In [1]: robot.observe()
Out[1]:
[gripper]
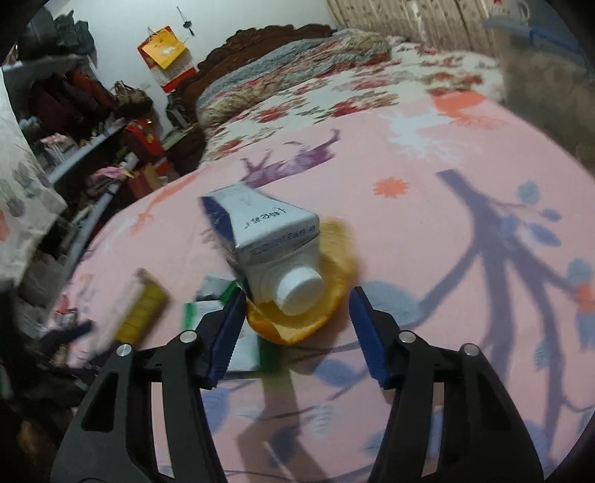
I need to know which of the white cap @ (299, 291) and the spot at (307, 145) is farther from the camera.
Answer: the spot at (307, 145)
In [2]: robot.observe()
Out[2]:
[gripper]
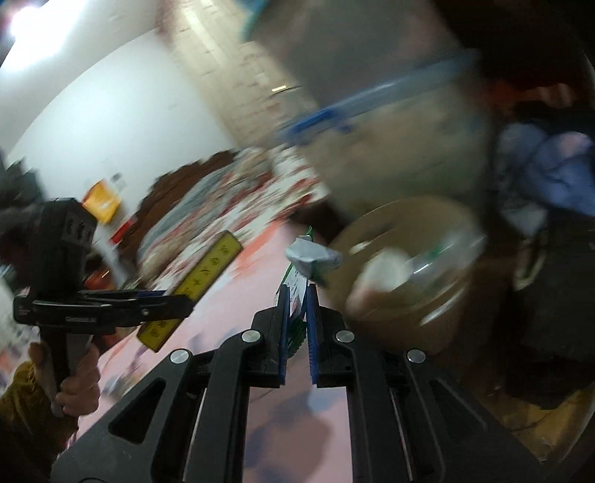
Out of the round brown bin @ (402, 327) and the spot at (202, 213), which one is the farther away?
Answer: the spot at (202, 213)
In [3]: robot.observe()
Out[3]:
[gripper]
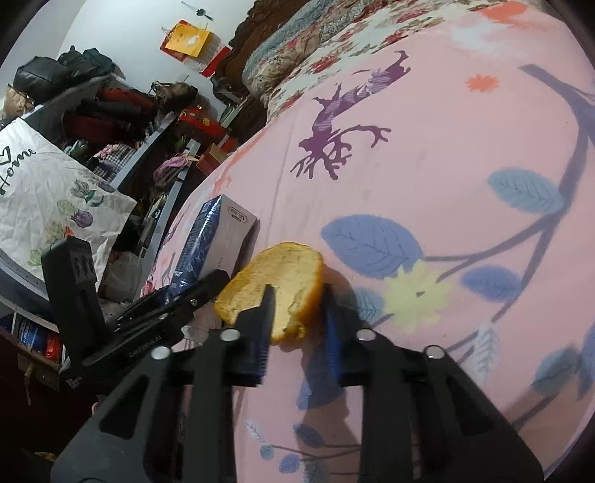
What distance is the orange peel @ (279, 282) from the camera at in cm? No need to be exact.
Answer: ~12 cm
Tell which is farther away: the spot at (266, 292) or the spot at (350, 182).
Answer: the spot at (350, 182)
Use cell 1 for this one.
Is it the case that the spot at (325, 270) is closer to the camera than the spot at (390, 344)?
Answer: nope
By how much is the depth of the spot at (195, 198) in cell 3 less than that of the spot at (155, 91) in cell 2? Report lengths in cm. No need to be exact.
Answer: 131 cm
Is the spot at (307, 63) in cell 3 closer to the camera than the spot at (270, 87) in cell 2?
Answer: yep
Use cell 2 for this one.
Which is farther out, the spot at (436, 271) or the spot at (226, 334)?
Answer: the spot at (226, 334)
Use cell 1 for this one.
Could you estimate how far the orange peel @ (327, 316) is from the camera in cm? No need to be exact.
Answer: ~12 cm
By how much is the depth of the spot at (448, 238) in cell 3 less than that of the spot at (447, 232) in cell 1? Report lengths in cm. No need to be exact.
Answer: 5 cm
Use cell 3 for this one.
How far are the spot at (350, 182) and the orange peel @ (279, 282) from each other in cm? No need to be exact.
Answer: ~9 cm
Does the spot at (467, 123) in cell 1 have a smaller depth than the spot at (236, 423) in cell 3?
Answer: nope
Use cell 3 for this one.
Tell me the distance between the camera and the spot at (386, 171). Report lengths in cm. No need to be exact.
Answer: ~14 cm
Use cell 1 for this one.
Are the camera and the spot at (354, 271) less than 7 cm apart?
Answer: nope
